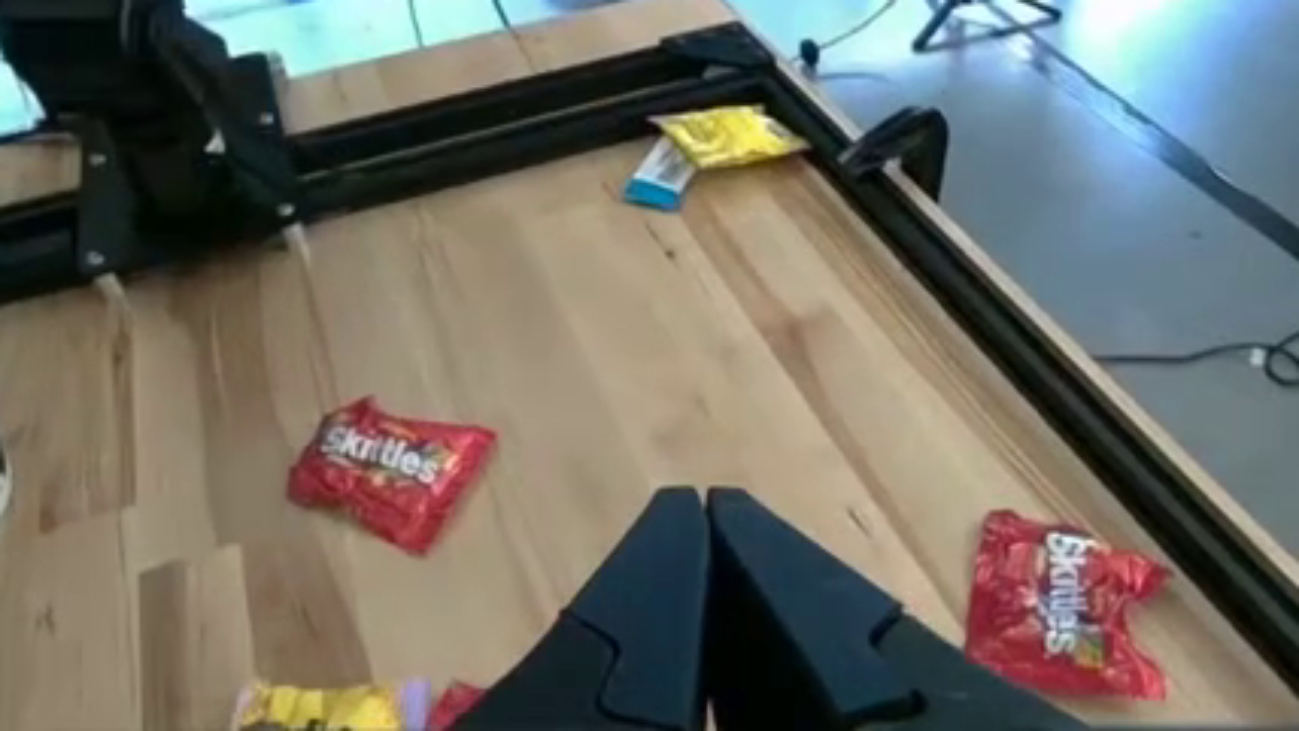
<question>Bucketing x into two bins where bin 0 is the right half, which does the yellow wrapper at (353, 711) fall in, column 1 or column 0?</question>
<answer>Column 1</answer>
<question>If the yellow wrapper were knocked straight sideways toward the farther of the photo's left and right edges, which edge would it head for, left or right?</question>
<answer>Right</answer>
